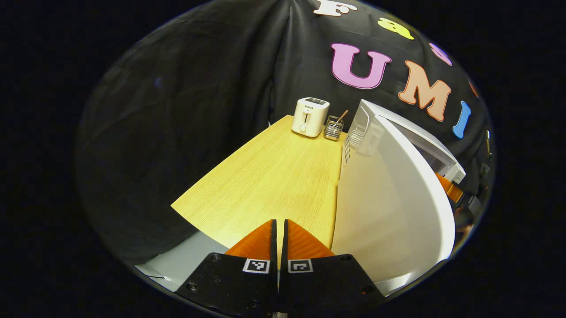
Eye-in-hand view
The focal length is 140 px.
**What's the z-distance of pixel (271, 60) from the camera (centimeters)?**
Pixel (271, 60) sits 60.2 cm from the camera.

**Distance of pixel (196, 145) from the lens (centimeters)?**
The camera is separated from pixel (196, 145) by 46.0 cm.

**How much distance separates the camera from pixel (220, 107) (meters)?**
The range from the camera to pixel (220, 107) is 0.496 m.

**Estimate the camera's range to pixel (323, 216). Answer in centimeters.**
Looking through the camera, pixel (323, 216) is about 29.6 cm away.

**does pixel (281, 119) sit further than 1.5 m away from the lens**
No.

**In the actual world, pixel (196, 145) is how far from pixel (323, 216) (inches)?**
The estimated distance from pixel (323, 216) to pixel (196, 145) is 19.7 in.

